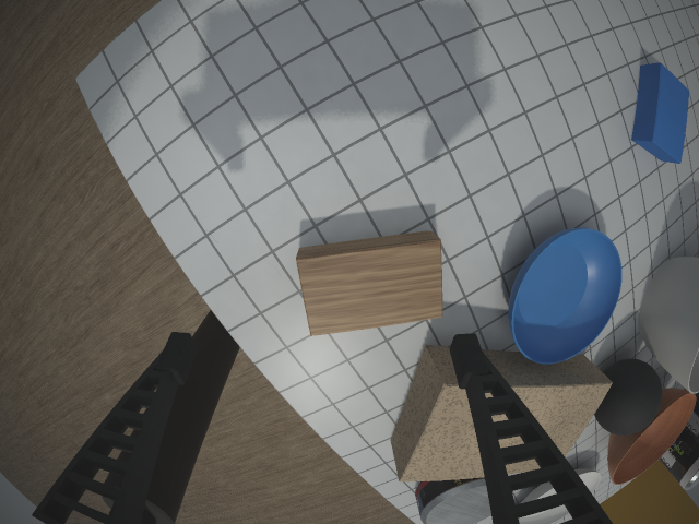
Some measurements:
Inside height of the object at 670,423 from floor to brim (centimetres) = 5.5 centimeters
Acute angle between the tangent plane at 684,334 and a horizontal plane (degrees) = 88°
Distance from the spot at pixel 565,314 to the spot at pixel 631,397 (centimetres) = 9.5 centimeters
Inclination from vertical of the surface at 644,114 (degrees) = 0°
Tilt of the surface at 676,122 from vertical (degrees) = 90°
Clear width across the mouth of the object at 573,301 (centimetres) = 8.8 centimeters
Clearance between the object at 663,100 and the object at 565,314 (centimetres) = 7.8 centimeters
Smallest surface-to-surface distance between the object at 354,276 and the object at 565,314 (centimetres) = 4.0 centimeters
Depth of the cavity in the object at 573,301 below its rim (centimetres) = 2.0 centimeters
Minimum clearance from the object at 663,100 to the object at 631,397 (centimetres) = 15.8 centimeters
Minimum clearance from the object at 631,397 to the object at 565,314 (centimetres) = 5.9 centimeters
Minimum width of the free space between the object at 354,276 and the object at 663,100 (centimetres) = 16.8 centimeters
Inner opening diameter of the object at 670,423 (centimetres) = 11.9 centimeters
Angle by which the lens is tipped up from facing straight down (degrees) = 19°
